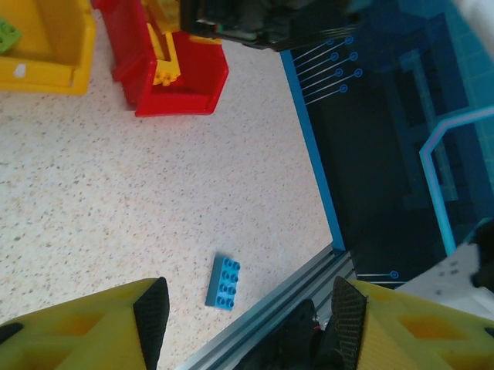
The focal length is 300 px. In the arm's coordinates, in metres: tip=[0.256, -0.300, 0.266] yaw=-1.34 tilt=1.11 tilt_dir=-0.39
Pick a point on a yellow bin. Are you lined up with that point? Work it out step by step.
Yellow bin: pixel (29, 68)
Where the gripper would land, going straight down: (26, 289)
Error right in the picture ≈ -0.047 m
Error up in the picture ≈ 0.176 m
Picture right, in the arm's axes = (cos(yaw), sin(yaw)) = (cos(-1.34), sin(-1.34)) = (0.229, -0.973)
Picture up, in the arm's axes = (-sin(yaw), cos(yaw)) = (0.973, 0.229)
Move = error right × picture right + error up × picture up = -0.047 × (0.229, -0.973) + 0.176 × (0.973, 0.229) = (0.160, 0.086) m
New position = tip + move = (0.256, -0.300) + (0.160, 0.086) = (0.416, -0.214) m
Length of the move = √(0.160² + 0.086²) = 0.182 m
Lined up (within 0.02 m)? 0.182 ≥ 0.02, so no
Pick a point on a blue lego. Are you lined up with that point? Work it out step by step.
Blue lego: pixel (221, 290)
Where the gripper would land, going straight down: (26, 289)
Error right in the picture ≈ 0.205 m
Error up in the picture ≈ 0.002 m
Picture right, in the arm's axes = (cos(yaw), sin(yaw)) = (cos(-1.34), sin(-1.34)) = (0.229, -0.973)
Picture up, in the arm's axes = (-sin(yaw), cos(yaw)) = (0.973, 0.229)
Move = error right × picture right + error up × picture up = 0.205 × (0.229, -0.973) + 0.002 × (0.973, 0.229) = (0.049, -0.199) m
New position = tip + move = (0.256, -0.300) + (0.049, -0.199) = (0.305, -0.499) m
Length of the move = √(0.049² + (-0.199)²) = 0.205 m
Lined up (within 0.02 m)? 0.205 ≥ 0.02, so no
